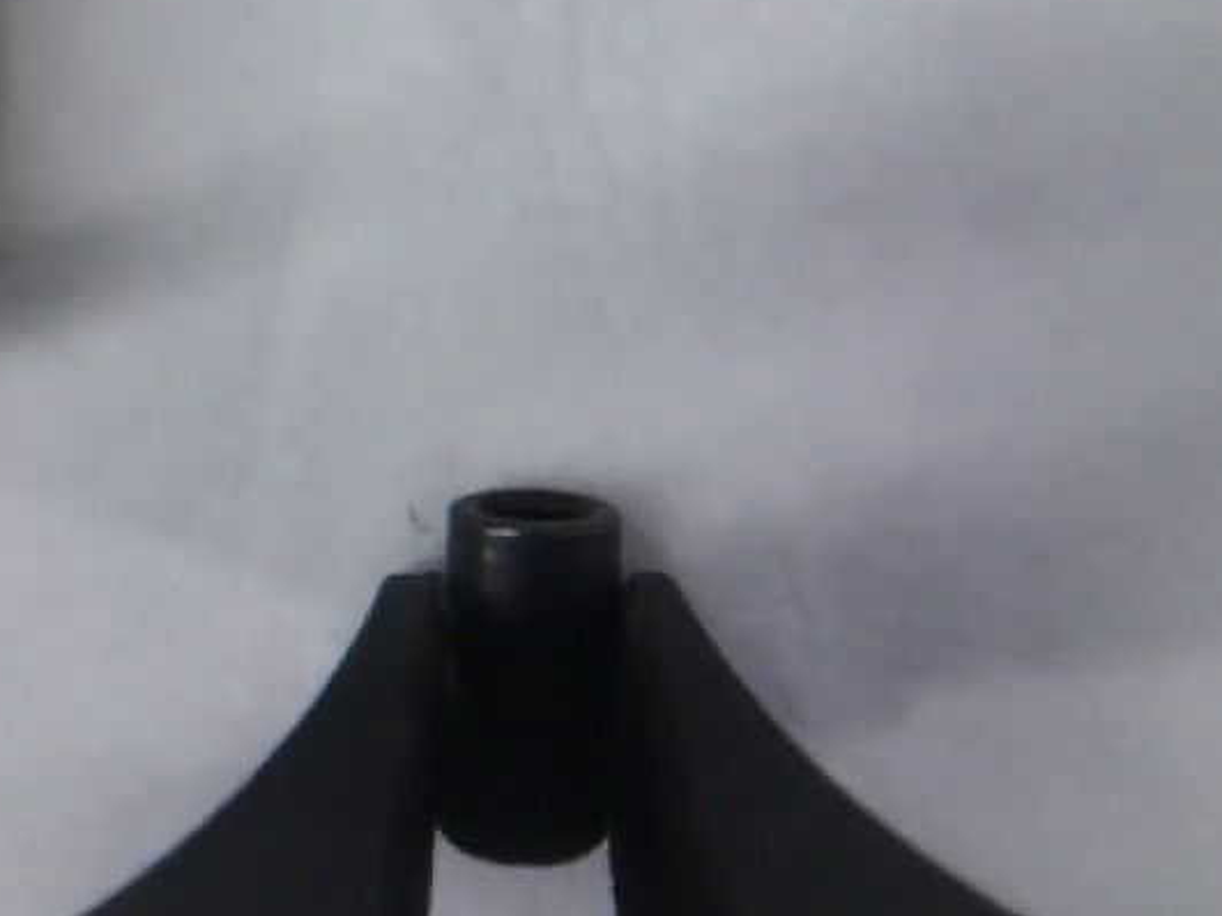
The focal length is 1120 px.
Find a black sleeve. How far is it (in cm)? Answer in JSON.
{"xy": [532, 730], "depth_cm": 10.6}
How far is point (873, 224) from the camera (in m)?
0.124
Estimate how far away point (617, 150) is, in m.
0.124
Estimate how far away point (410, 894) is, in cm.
6.7
